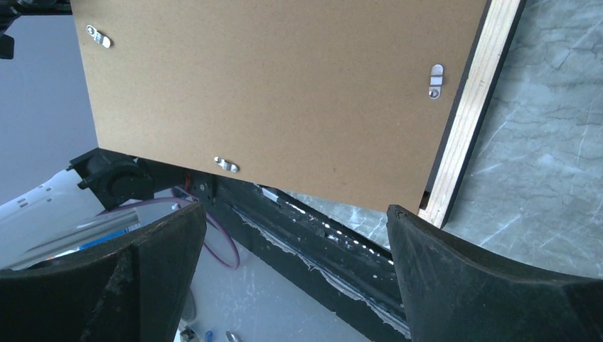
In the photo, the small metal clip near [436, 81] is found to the right of the gripper.
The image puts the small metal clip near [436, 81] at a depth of 213 mm.
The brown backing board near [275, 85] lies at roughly 239 mm from the camera.
